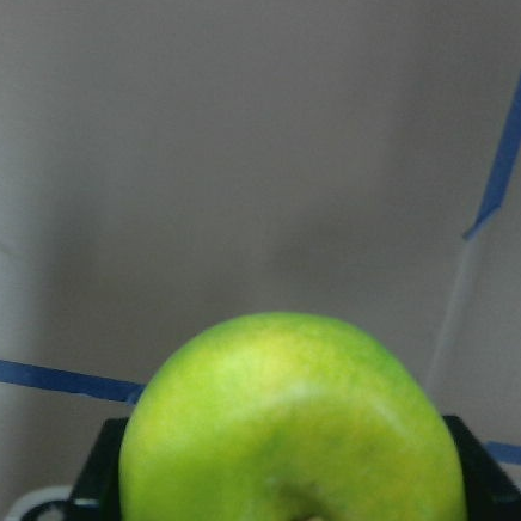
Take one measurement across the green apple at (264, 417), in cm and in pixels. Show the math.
Real size ~ 7.5 cm
Edges: (132, 417), (440, 417)
Size in pixels = 440 - 132 = 308 px
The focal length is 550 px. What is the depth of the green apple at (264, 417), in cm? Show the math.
Depth = focal length * real size / size in pixels = 550 * 7.5 / 308 = 13.4 cm
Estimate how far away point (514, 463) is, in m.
0.272
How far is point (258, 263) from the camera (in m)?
0.249
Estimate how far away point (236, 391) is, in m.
0.127
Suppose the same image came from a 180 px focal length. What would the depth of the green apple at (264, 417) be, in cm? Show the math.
Depth = focal length * real size / size in pixels = 180 * 7.5 / 308 = 4.4 cm
